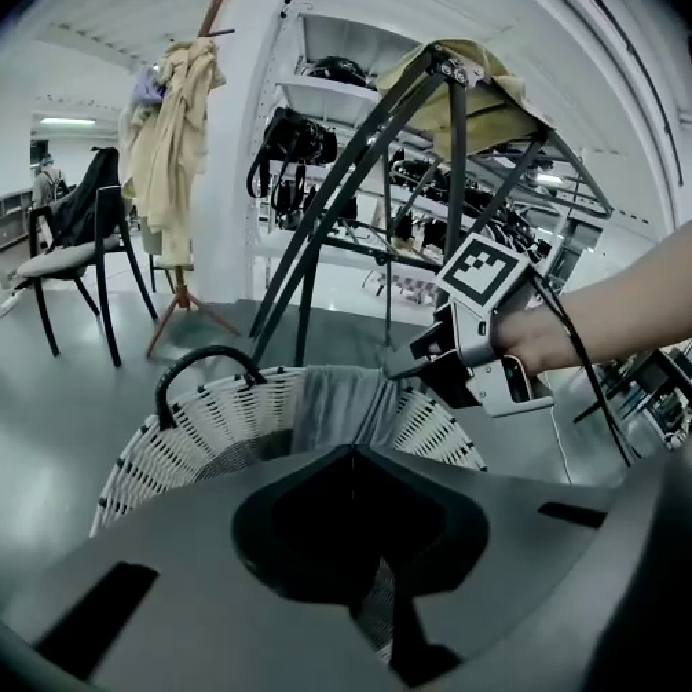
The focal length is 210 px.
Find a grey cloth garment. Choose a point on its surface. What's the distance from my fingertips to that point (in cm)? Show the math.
Where the fingertips would meet: pixel (361, 439), depth ≈ 11.0 cm
Grey cloth garment: pixel (344, 405), depth ≈ 27.4 cm
Forward = object depth − fingertip depth = 27.4 − 11.0 = 16.4 cm
Right of the fingertips ≈ -1.1 cm
Down from the fingertips ≈ 2.9 cm
Distance = √(forward² + right² + down²) = √(16.4² + (-1.1)² + 2.9²) = 16.7 cm
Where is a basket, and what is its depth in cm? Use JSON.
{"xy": [231, 414], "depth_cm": 24.2}
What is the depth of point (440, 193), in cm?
94.6
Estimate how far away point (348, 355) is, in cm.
95.6
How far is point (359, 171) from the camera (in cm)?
25.4
